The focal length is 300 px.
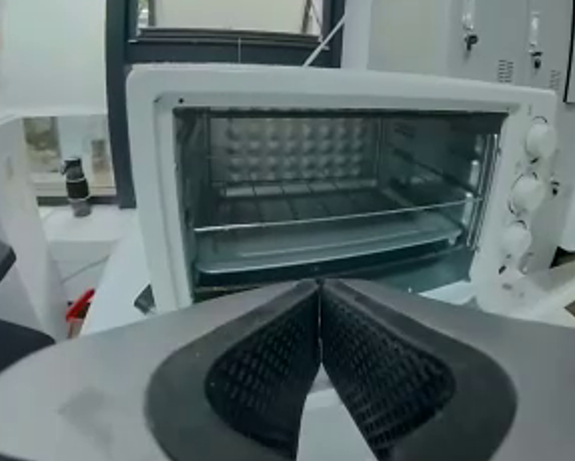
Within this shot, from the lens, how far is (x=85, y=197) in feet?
3.783

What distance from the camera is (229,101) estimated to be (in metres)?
0.184

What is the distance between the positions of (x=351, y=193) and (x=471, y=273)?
218 mm

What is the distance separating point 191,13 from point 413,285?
133.7cm

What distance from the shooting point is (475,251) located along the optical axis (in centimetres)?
33.1

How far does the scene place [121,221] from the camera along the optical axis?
1.175 meters

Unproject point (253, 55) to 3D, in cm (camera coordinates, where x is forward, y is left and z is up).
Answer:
(108.3, 15.2, 69.9)

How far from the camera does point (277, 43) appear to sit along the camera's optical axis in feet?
3.550

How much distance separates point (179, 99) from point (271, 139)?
0.921 feet

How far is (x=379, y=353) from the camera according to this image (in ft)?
0.267

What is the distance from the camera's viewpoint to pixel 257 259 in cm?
30.3

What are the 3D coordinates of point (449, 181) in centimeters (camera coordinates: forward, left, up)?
(35.2, -20.5, 5.4)

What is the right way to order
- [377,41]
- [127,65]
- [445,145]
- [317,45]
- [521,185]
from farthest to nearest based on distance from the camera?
1. [317,45]
2. [127,65]
3. [377,41]
4. [445,145]
5. [521,185]

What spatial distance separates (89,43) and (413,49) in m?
1.237

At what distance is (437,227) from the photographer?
35.3cm

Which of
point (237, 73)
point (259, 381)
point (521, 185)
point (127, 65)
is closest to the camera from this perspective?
point (259, 381)

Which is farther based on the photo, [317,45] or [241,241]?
[317,45]

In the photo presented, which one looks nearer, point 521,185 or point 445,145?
point 521,185

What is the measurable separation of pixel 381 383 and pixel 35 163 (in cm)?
169.1

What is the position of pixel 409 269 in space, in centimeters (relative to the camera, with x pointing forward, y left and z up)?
(38.6, -15.6, -5.6)

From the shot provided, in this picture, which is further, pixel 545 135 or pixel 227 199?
pixel 227 199

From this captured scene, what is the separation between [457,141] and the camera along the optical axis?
32.1cm

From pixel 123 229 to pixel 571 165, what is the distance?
5.841 ft
